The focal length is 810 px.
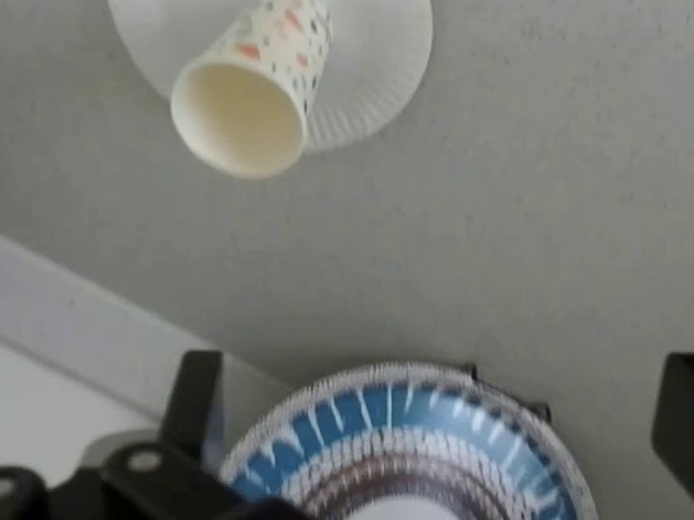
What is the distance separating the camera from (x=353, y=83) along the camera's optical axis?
54.9 centimetres

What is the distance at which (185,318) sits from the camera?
788mm

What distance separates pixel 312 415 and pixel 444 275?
165 millimetres

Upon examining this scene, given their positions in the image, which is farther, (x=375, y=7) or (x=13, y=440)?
(x=13, y=440)

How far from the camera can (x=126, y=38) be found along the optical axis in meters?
0.554

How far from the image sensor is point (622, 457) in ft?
2.538

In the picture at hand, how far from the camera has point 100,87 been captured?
609 millimetres

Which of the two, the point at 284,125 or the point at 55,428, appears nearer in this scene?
the point at 284,125

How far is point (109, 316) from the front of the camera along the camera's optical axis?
758 millimetres

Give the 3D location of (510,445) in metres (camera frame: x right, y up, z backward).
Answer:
(0.138, -0.159, -0.696)

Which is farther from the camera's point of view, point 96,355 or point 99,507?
point 96,355

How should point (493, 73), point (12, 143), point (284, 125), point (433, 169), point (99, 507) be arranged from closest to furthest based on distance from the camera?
point (99, 507)
point (284, 125)
point (493, 73)
point (433, 169)
point (12, 143)

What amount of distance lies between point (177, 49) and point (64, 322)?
1.025 feet

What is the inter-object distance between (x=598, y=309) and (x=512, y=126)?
0.181 metres

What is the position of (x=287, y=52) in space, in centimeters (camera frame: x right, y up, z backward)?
(-3.5, 11.9, -46.8)

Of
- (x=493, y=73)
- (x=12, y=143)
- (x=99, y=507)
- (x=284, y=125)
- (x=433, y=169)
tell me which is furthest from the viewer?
(x=12, y=143)

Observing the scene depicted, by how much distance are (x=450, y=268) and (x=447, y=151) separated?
0.114m

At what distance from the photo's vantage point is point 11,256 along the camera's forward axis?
743 millimetres

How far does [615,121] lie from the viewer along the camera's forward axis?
53.5 cm

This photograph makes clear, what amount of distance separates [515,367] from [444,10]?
337 mm

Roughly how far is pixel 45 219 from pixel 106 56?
0.696ft

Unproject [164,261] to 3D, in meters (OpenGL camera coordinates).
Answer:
(-0.168, -0.002, -0.734)

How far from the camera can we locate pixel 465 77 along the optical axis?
1.759 ft
